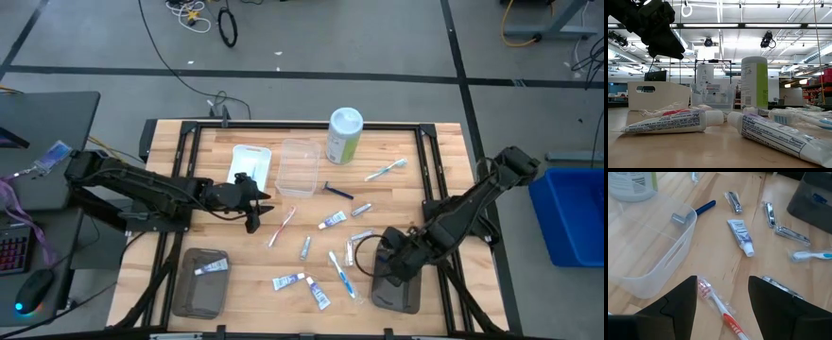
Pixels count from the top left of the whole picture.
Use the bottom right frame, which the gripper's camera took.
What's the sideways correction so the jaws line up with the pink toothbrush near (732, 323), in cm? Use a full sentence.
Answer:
The lateral offset of the pink toothbrush near (732, 323) from the gripper fingertips is 2.3 cm right.
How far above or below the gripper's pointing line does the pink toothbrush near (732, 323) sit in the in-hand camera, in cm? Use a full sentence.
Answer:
In the gripper frame, the vertical correction needed to align with the pink toothbrush near (732, 323) is 11.4 cm down.
